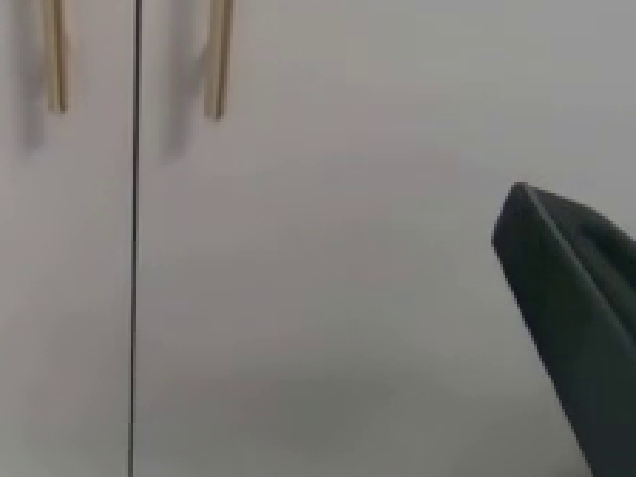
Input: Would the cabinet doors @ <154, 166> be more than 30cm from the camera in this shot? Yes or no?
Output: yes
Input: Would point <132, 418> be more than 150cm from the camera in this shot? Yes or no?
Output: no
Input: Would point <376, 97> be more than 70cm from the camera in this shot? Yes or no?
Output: no
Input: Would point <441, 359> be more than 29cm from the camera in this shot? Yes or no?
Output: yes
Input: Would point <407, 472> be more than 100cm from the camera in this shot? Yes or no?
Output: no
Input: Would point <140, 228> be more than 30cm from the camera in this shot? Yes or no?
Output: yes
